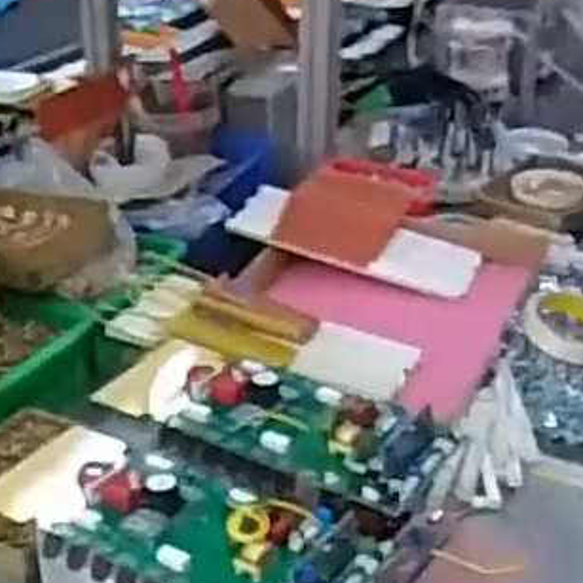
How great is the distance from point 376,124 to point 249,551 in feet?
3.486

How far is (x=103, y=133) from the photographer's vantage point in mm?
1531

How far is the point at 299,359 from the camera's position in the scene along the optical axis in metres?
1.170

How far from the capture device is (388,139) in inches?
67.80

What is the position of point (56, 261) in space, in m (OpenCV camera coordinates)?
(-0.240, -0.030, 1.193)

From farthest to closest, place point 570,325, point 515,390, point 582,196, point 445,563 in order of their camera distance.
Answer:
1. point 582,196
2. point 570,325
3. point 515,390
4. point 445,563

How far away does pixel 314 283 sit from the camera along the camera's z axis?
140.6cm

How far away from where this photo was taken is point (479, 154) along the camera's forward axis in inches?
67.07

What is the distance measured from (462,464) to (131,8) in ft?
5.816

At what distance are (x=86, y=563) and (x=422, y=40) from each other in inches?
56.12

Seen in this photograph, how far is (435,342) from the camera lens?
131.8 cm

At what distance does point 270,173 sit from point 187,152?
12.5cm

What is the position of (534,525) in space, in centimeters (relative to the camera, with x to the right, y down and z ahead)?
(22.4, 21.5, 104.2)

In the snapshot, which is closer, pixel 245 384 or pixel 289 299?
pixel 245 384

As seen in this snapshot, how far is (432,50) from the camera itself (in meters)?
2.034

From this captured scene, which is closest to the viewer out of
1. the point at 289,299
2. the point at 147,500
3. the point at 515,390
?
the point at 147,500

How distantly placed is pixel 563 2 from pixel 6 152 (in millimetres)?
1118

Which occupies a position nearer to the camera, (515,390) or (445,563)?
(445,563)

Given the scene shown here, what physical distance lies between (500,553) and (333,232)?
0.520 metres

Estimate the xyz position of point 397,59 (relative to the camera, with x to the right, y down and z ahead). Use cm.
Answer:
(19.3, -41.5, 214.7)

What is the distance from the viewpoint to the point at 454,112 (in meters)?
1.702

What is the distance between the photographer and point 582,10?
7.109 ft
